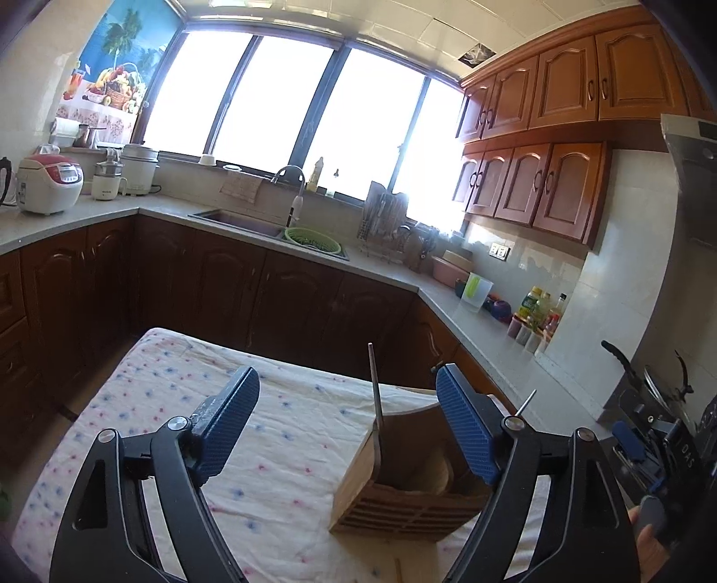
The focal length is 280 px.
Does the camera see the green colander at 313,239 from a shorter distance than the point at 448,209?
Yep.
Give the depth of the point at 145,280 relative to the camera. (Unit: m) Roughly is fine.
1.13 m.
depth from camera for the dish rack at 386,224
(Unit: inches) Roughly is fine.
60 in.
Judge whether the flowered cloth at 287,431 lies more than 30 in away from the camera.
Nope.
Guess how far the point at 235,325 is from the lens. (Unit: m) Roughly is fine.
1.27 m.
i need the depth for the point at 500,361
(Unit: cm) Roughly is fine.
71 cm.
